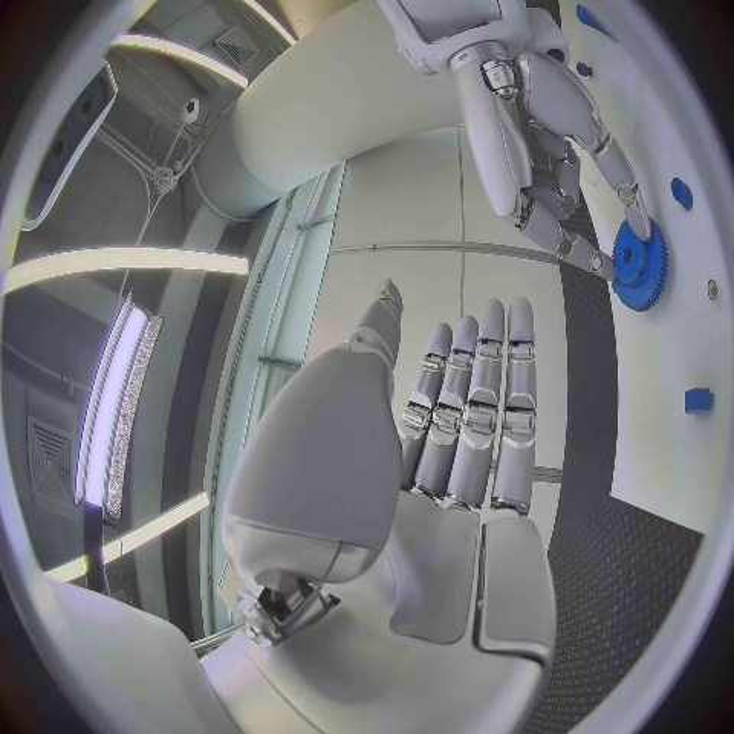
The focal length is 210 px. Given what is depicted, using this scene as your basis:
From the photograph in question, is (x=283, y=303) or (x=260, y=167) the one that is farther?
(x=283, y=303)

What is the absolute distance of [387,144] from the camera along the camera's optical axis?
4.131 ft

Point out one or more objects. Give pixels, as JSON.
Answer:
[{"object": "gear", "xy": [636, 274]}]

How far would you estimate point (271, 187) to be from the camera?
1.300 metres

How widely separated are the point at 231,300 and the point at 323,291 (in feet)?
2.948

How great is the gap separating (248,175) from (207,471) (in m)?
1.847

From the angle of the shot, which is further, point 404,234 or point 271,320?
point 271,320

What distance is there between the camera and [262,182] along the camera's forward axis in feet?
4.026

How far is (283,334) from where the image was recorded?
1824 millimetres

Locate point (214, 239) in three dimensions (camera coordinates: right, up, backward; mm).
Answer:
(-1419, 957, -1409)

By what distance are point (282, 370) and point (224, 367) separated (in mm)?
519

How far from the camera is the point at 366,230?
1213 mm

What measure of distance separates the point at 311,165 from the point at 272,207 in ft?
2.064

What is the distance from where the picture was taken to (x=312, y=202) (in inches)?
79.44

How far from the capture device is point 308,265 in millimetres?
1839

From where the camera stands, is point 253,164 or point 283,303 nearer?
point 253,164

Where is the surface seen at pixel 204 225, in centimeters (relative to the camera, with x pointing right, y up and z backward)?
(-144.8, 101.0, -126.9)

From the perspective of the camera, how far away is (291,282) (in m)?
1.904
